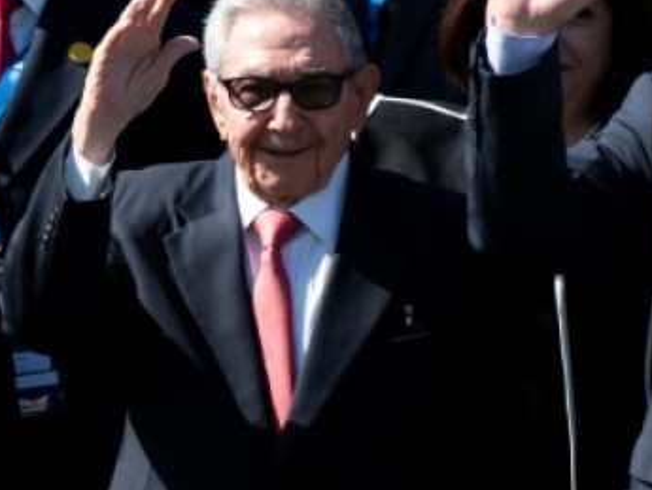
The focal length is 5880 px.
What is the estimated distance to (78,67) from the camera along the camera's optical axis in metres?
11.2

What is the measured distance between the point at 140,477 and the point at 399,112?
143cm

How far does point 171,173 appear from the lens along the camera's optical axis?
10.3 metres

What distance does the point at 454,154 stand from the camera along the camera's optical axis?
10963mm

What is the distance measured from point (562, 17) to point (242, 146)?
3.35 ft

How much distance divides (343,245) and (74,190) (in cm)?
54

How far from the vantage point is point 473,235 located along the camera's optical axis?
920cm

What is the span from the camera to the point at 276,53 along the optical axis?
389 inches

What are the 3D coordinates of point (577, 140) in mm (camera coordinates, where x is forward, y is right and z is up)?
(10941, 468, 193)

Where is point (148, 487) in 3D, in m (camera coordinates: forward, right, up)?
(9.87, -0.30, -0.41)

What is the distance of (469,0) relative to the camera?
10.9 metres

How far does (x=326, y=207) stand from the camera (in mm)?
9993

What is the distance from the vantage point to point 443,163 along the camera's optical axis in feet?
35.9

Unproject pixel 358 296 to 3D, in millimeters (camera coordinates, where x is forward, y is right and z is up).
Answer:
(9867, 54, -86)

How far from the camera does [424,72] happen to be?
38.7ft
